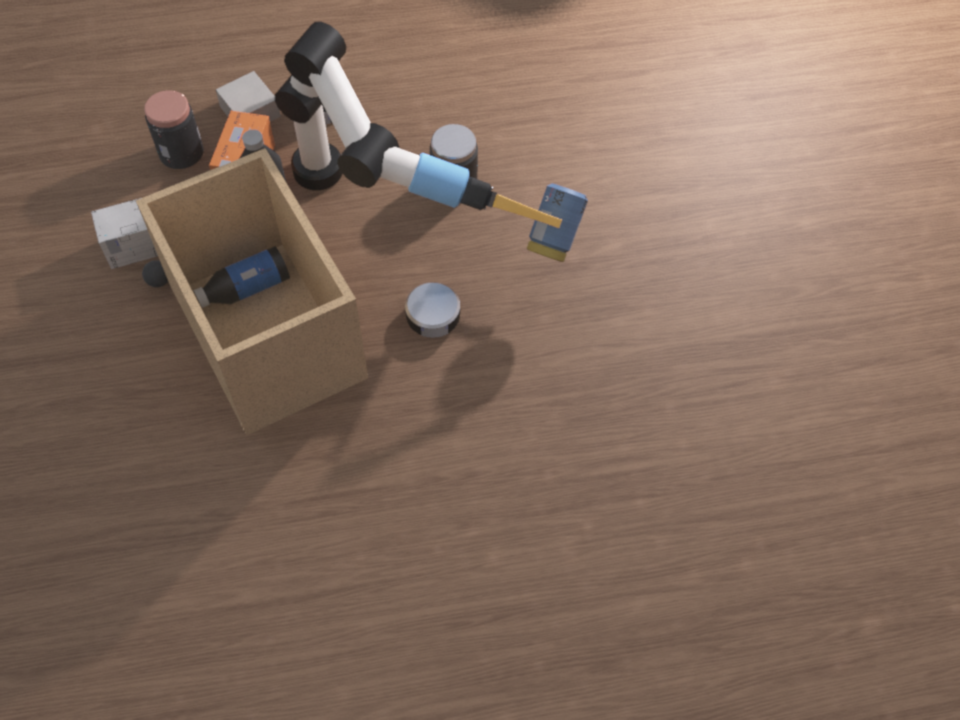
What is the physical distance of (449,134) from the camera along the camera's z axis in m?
1.809

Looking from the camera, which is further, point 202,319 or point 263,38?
point 263,38

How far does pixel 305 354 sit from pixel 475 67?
73.7 cm

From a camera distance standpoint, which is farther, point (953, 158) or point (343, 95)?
point (953, 158)

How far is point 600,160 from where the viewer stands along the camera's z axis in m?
1.922

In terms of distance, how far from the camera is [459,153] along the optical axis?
178.9 cm

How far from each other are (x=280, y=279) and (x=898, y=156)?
107.0 centimetres

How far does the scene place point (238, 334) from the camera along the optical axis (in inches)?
68.45

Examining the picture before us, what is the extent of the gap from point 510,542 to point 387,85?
88.4cm

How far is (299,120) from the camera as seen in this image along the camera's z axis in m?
1.741

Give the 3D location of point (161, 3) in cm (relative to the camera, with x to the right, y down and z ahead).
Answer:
(-59.5, -66.6, 210.2)

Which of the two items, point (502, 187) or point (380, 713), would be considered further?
point (502, 187)

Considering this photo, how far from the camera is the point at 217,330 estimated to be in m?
1.742

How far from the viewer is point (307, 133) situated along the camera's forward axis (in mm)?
1783

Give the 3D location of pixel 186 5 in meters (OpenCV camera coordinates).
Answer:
(-0.548, -0.662, 2.100)

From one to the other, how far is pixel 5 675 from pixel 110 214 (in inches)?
27.79

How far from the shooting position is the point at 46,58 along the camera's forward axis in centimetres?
202.9

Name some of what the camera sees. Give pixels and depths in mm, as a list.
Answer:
- box (248,97): 1928 mm
- can (432,309): 1727 mm
